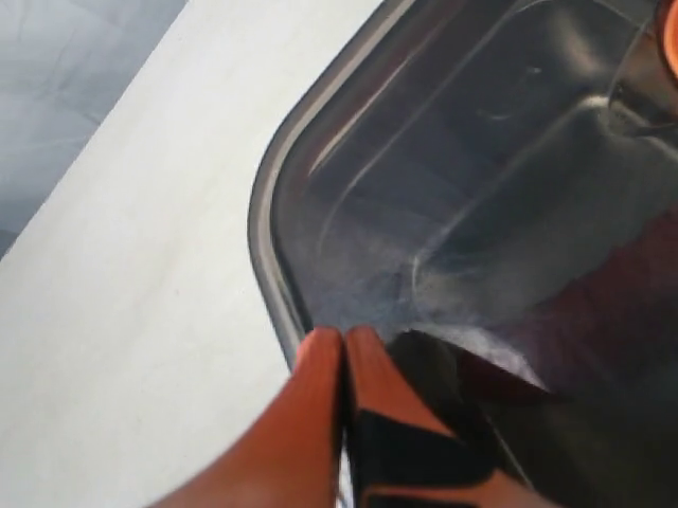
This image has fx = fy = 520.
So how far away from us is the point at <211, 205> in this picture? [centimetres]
Around 32.0 cm.
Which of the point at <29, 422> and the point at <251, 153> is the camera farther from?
The point at <29, 422>.
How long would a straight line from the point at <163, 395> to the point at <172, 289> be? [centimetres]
Around 6.2 cm.
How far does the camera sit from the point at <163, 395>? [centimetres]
Around 29.8 cm.
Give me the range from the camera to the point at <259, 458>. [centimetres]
Around 6.9 cm.
